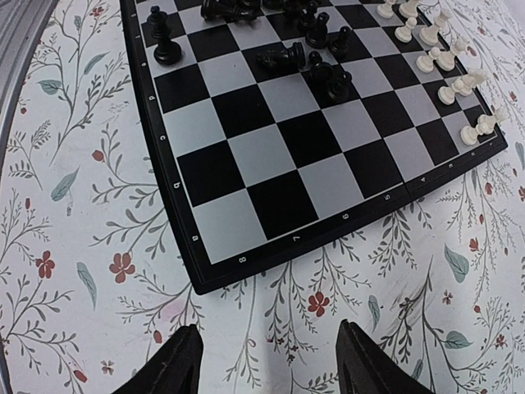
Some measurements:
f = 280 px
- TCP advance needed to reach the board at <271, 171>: 8.8 cm
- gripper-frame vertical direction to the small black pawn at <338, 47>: up
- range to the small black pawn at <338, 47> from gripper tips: 19.0 cm
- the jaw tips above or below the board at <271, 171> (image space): below
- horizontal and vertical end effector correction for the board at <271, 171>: 0.3 cm right and 3.1 cm up
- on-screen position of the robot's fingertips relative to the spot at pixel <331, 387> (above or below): above
